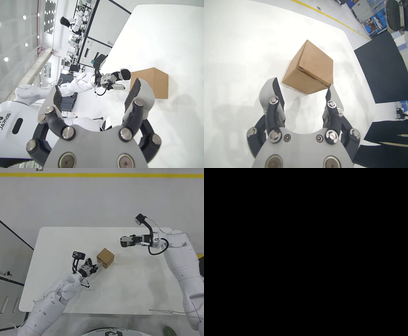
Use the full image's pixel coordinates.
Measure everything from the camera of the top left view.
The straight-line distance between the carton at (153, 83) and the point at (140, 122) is 186 mm.
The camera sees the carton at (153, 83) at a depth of 211 mm.
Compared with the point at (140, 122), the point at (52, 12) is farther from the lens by 4875 mm.
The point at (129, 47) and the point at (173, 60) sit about 269 mm from each other.
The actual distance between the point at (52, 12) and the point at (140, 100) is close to 7571 mm.
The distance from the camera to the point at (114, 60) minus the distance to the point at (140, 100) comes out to 497 mm.
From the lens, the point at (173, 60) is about 236 mm away.
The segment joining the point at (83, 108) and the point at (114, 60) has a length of 2861 mm.
